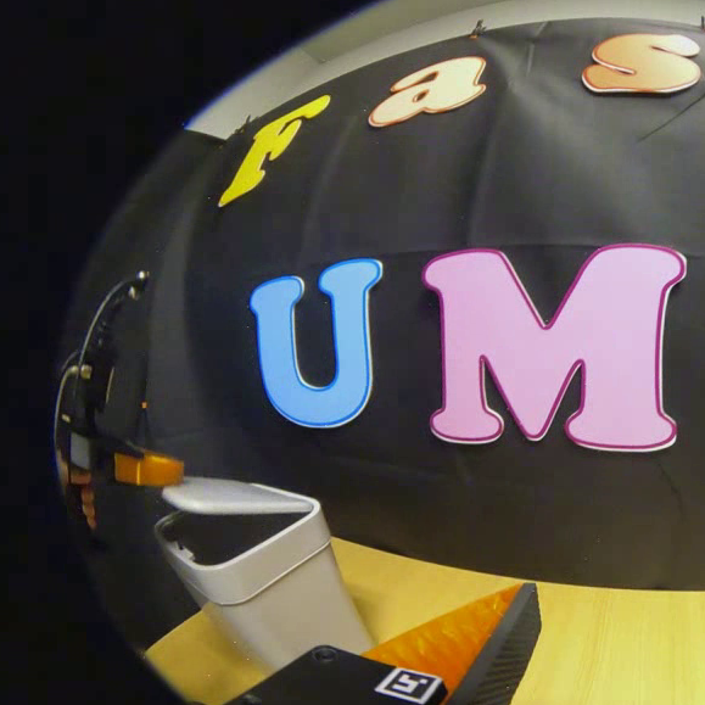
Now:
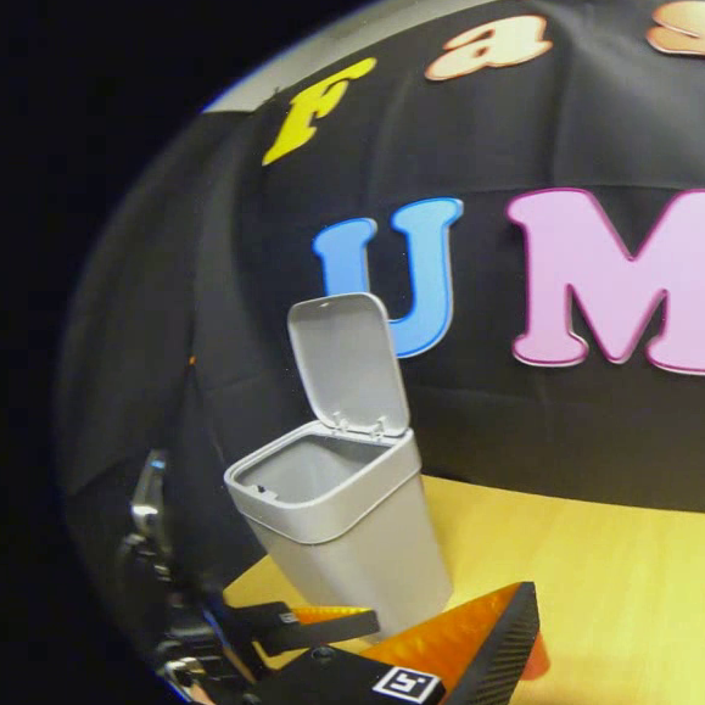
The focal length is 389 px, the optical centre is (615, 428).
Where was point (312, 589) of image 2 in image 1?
[234, 651]
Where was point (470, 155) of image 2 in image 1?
[395, 212]
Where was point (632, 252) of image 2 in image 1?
[547, 319]
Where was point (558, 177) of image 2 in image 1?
[474, 237]
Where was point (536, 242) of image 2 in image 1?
[450, 310]
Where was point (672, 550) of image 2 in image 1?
[607, 633]
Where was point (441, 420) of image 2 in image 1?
[365, 493]
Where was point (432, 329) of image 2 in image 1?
[354, 399]
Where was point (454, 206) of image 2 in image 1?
[375, 268]
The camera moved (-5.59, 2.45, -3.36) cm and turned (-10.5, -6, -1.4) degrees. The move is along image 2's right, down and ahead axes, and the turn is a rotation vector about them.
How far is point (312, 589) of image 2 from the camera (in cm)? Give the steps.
Same point in image 1: (234, 651)
Lens distortion: too large to triangulate
Estimated depth ≈ 30.6 cm
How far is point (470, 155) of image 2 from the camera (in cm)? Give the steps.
Same point in image 1: (395, 212)
Lens distortion: too large to triangulate
Estimated depth ≈ 40.7 cm
